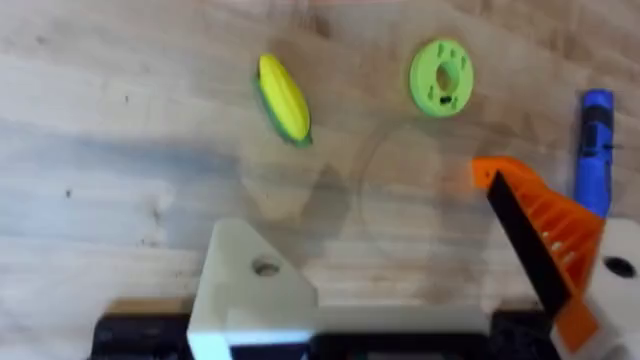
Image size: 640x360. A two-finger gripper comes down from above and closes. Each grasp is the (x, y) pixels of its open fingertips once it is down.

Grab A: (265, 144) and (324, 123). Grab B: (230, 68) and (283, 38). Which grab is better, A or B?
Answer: A

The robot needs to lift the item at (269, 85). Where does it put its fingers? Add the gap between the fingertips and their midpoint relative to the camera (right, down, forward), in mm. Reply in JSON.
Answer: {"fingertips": [[259, 112], [304, 94]], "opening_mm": 53, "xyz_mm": [-36, -82, 371]}

